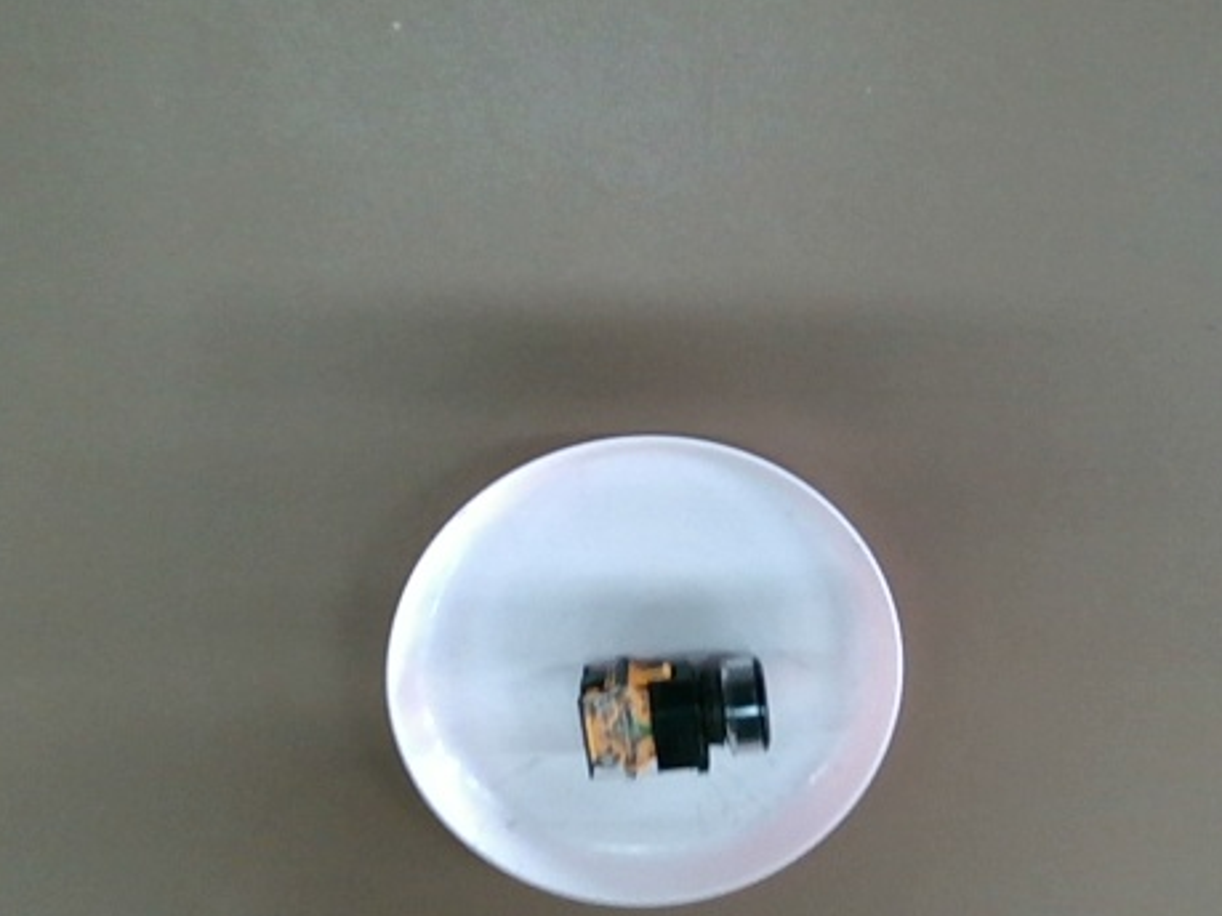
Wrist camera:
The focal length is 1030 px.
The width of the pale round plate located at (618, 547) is 18.5cm.
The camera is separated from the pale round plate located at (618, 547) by 37.1cm.
